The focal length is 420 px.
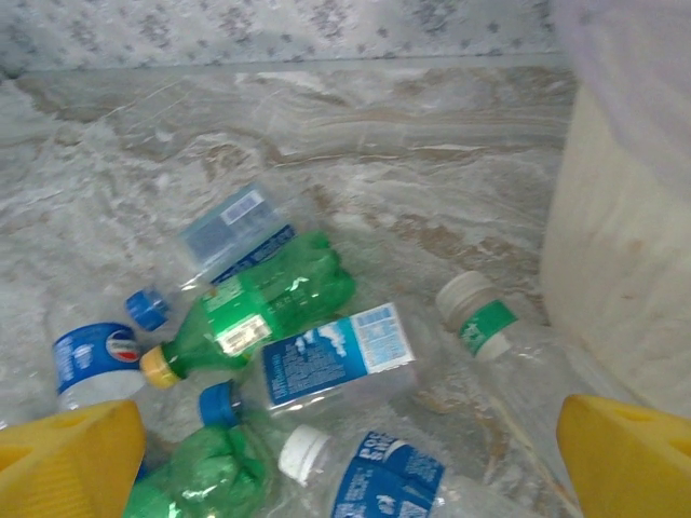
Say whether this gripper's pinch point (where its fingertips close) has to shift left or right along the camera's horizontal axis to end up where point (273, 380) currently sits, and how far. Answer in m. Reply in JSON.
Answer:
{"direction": "left", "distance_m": 0.046}

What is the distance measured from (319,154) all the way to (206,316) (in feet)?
0.669

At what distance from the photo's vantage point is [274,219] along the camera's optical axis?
32.1cm

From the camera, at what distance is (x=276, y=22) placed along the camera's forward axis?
1.570 ft

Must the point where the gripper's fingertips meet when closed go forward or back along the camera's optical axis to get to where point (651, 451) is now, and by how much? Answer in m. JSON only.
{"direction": "back", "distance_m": 0.027}

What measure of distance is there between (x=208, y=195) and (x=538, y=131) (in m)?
0.316

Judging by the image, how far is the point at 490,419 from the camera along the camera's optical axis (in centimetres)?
27.3

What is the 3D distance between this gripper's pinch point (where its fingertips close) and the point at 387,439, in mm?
161

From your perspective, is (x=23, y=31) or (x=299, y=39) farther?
(x=23, y=31)

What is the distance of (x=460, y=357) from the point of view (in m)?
0.295

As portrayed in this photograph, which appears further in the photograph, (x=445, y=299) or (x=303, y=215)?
(x=303, y=215)

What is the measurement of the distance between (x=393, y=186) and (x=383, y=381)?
0.607 feet

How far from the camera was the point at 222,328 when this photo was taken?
0.280m

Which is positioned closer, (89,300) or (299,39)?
(89,300)

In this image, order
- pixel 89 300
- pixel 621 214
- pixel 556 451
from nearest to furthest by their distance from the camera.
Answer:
pixel 621 214, pixel 556 451, pixel 89 300

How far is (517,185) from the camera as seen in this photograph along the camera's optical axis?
352 millimetres

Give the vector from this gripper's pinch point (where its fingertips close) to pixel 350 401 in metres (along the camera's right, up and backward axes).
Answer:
(0.001, -0.056, -0.178)

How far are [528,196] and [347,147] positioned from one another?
0.173 metres

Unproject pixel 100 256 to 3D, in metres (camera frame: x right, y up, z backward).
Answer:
(-0.242, 0.003, -0.412)

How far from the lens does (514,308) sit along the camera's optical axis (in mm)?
304

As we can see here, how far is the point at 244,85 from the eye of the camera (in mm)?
492

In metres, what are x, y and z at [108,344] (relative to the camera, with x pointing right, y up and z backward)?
(-0.172, -0.062, -0.302)

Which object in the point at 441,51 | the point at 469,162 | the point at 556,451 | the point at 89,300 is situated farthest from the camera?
the point at 441,51

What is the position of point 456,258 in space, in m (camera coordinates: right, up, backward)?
(0.086, 0.001, -0.332)

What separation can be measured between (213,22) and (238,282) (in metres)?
0.371

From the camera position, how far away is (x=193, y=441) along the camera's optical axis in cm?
25.8

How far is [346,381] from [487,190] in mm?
205
